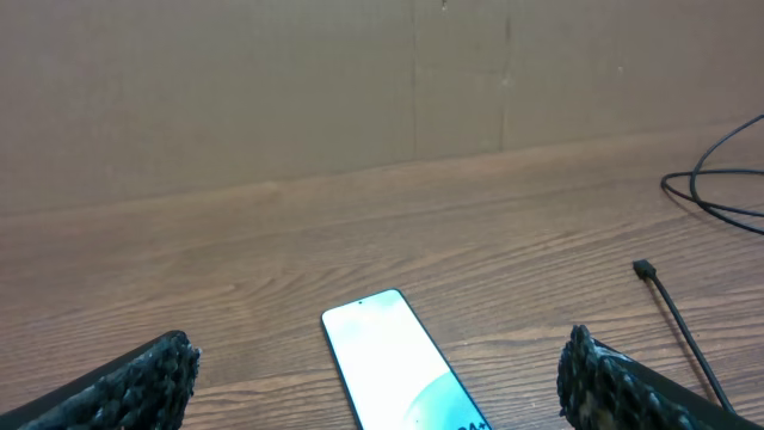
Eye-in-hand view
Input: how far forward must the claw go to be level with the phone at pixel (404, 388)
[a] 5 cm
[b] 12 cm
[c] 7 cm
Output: b
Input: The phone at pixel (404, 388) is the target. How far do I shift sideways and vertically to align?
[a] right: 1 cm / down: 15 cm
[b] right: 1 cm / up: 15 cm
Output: a
